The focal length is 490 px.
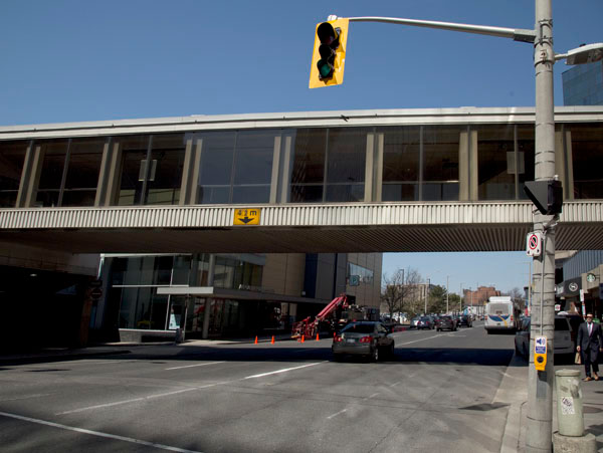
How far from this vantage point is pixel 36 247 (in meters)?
23.0

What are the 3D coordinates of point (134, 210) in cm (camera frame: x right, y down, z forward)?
(-609, -59, 1797)

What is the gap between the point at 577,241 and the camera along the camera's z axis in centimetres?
1823

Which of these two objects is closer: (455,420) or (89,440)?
(89,440)

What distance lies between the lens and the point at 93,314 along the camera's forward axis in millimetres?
35531

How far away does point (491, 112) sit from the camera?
15.9 m

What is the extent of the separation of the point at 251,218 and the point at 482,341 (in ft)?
82.0

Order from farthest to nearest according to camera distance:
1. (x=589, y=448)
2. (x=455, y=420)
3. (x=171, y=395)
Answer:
(x=171, y=395) > (x=455, y=420) > (x=589, y=448)

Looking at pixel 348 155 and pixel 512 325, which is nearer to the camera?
pixel 348 155

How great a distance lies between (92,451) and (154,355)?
674 inches

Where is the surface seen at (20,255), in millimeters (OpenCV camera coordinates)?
(-12611, 1309, 22172)

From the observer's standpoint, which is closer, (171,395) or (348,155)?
(171,395)

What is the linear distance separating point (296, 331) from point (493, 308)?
19.1 m

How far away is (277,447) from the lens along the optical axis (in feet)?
22.7

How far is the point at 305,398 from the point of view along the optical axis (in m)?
11.0

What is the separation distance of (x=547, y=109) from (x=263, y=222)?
1104cm

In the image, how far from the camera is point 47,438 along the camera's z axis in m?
6.96

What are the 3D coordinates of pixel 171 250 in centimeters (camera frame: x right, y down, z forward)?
(-638, 118, 2422)

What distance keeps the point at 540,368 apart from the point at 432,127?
37.3ft

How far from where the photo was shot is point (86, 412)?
888 cm

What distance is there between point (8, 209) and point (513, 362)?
817 inches

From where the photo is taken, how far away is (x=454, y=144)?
16688 millimetres

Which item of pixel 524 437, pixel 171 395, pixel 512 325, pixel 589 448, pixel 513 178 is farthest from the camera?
pixel 512 325
